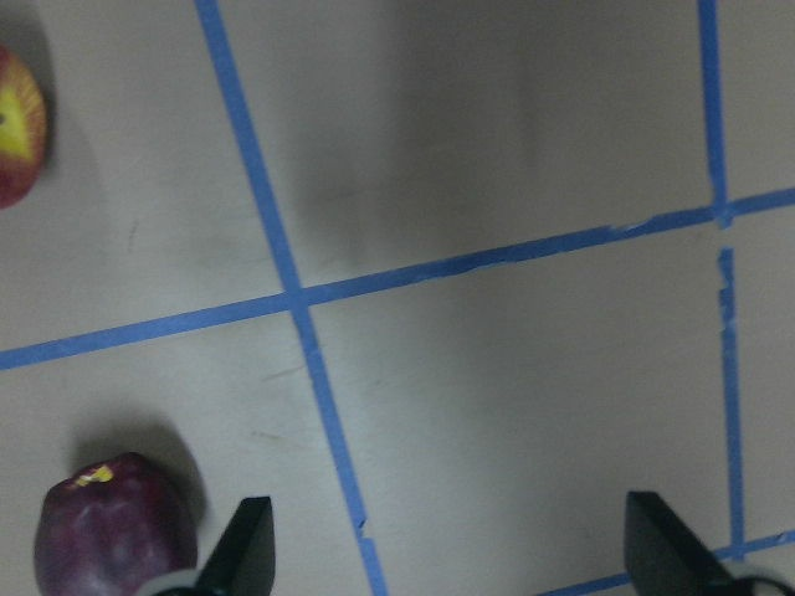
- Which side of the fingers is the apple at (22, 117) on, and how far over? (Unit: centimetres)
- left by 17.3 cm
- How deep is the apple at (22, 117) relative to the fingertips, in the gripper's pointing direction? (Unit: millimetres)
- 95 mm
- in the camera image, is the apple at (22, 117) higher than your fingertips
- yes
